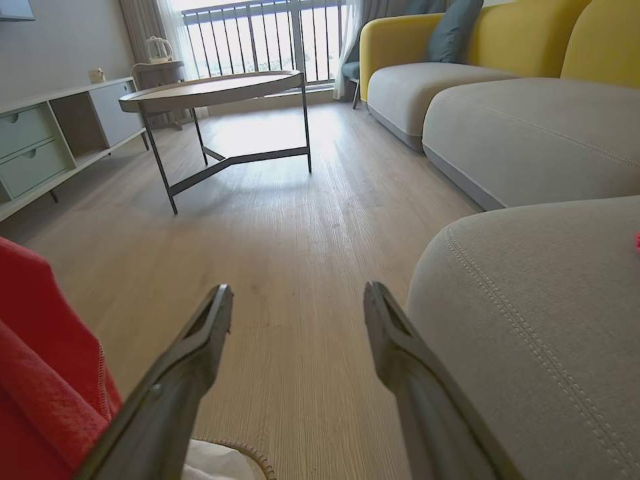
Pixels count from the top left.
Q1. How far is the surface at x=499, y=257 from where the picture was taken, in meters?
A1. Roughly 0.38 meters from the viewpoint.

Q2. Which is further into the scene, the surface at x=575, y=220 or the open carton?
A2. I don't see any open carton in this image.

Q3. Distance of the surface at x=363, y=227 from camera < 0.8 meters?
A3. No

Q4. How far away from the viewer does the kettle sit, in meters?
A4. Close to 2.75 meters.

